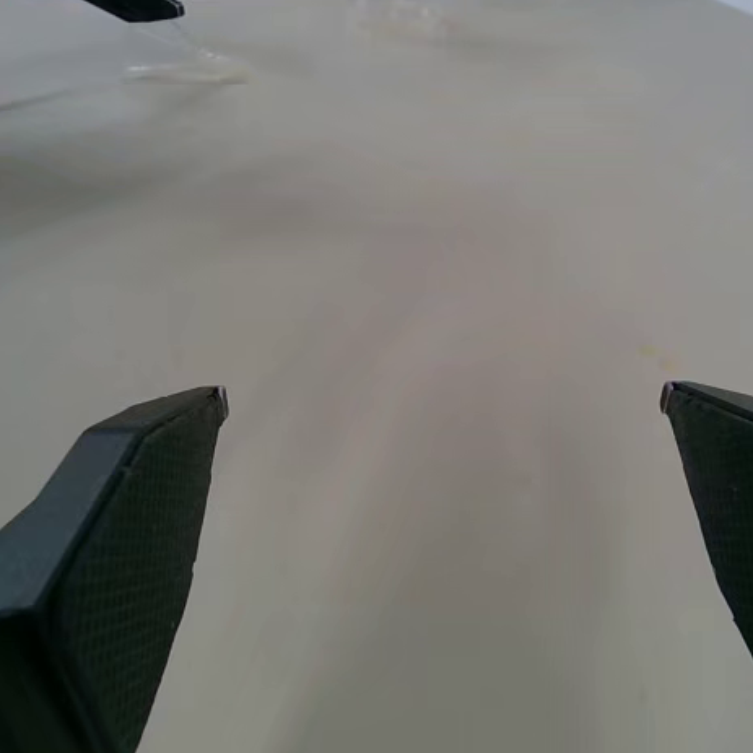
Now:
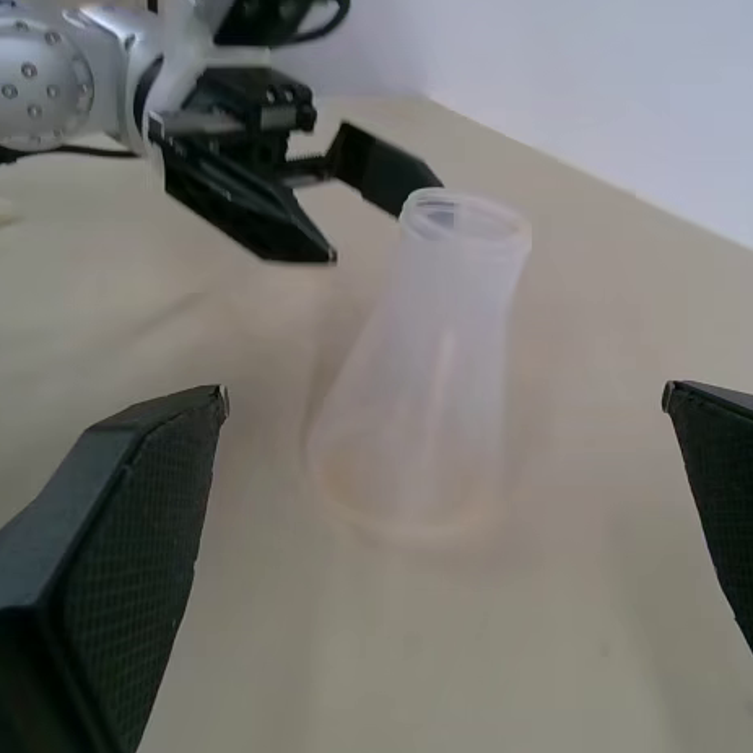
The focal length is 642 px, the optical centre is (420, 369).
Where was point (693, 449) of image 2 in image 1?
on the gripper
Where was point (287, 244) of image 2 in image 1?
moved
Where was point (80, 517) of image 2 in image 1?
on the gripper
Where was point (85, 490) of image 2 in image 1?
on the gripper
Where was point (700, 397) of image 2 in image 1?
on the gripper
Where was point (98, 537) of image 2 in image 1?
on the gripper
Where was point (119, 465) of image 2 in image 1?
on the gripper
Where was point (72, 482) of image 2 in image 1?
on the gripper
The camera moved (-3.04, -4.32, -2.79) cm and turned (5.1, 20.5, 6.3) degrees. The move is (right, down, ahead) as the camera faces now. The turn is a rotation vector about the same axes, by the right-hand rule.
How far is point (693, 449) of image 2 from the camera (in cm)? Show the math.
Same point in image 1: it moves with the camera, so can't triangulate
Depth ~ 9.3 cm
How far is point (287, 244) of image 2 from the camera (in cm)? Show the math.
Same point in image 1: it moved, so can't triangulate
Depth ~ 23.4 cm
